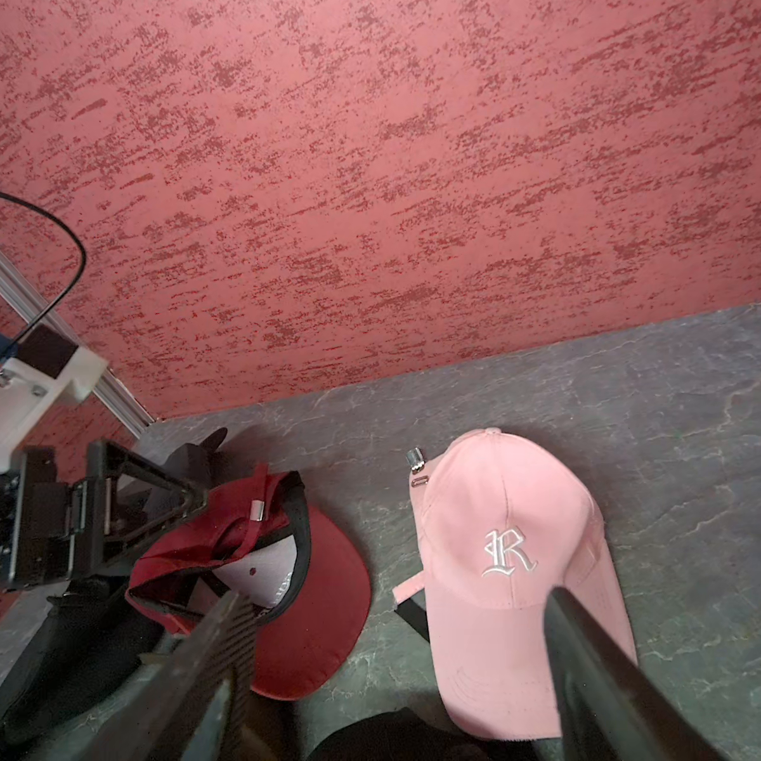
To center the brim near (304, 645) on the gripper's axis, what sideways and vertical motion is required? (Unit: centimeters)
8.8 to the left, 30.6 down

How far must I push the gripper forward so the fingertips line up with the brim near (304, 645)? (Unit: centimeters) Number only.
18.9

